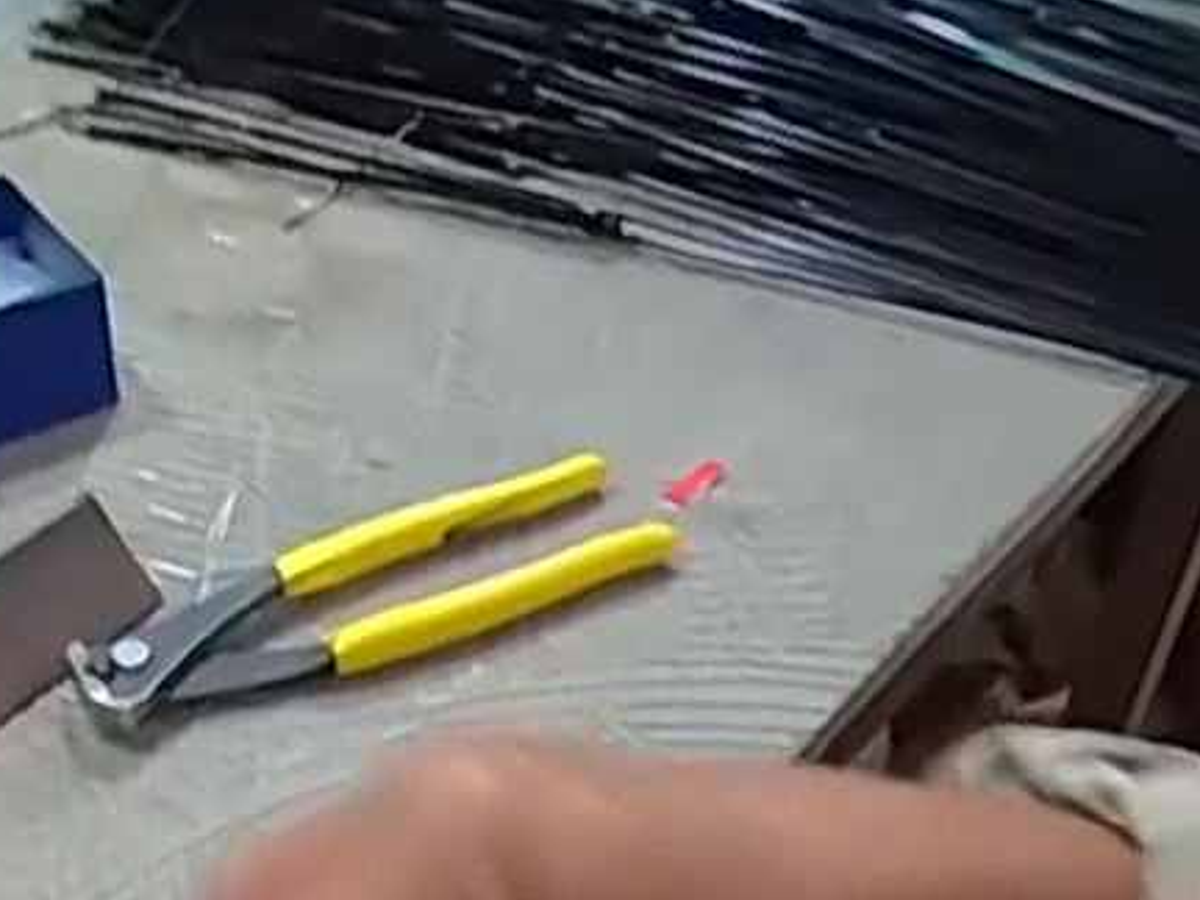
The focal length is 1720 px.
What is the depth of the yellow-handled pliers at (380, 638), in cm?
45.6
